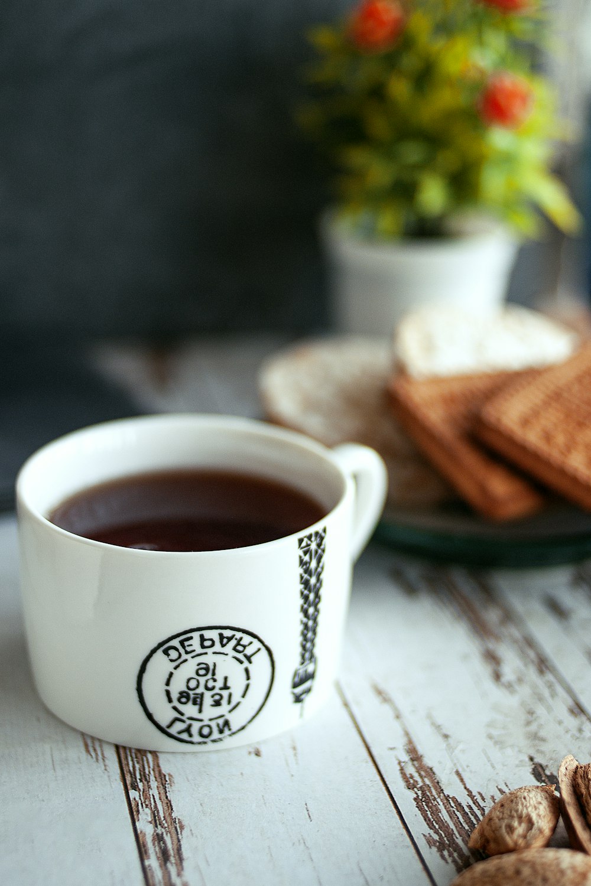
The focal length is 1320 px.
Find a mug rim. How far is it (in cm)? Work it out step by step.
Pixel: (182, 420)
Edge pixels: (15, 489), (339, 468)
Size in pixels = √((339 − 15)² + (489 − 468)²) = 325 px
Real size ≈ 9.6 cm
Depth = focal length × real size / size in pixels = 1320 × 9.6 / 325 = 39.0 cm
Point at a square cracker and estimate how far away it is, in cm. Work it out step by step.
Pixel: (457, 443)
Edge pixels: (400, 374), (519, 515)
Size in pixels = √((519 − 400)² + (515 − 374)²) = 185 px
Real size ≈ 6.2 cm
Depth = focal length × real size / size in pixels = 1320 × 6.2 / 185 = 44.2 cm
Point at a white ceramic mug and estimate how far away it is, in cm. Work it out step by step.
Pixel: (190, 603)
Edge pixels: (30, 659), (383, 499)
Size in pixels = √((383 − 30)² + (659 − 499)²) = 388 px
Real size ≈ 10.1 cm
Depth = focal length × real size / size in pixels = 1320 × 10.1 / 388 = 34.4 cm
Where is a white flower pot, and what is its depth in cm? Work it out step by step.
Pixel: (413, 274)
Edge pixels: (330, 284), (512, 263)
Size in pixels = √((512 − 330)² + (284 − 263)²) = 183 px
Real size ≈ 8.5 cm
Depth = focal length × real size / size in pixels = 1320 × 8.5 / 183 = 61.3 cm
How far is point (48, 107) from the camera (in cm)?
60.0
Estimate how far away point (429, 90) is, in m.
0.602
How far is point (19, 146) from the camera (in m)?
0.602
